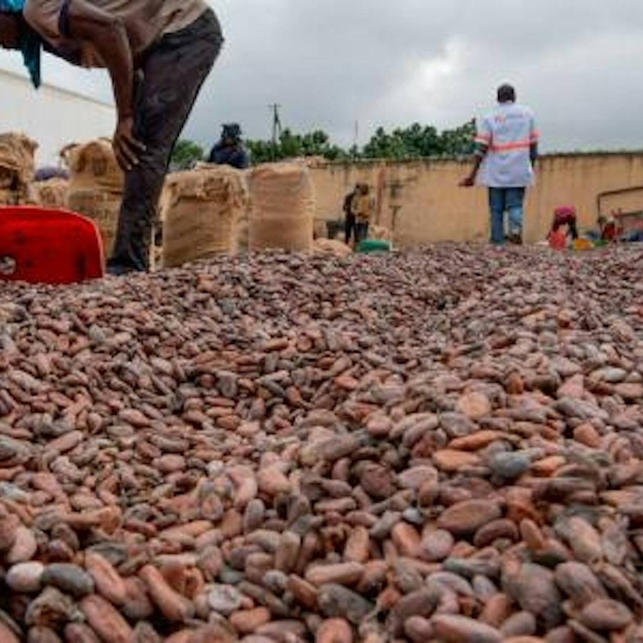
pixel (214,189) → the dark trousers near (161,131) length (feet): 4.2
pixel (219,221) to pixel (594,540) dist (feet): 12.4
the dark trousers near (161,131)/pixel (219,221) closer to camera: dark trousers near (161,131)
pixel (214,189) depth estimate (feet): 17.3
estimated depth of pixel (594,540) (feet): 5.3
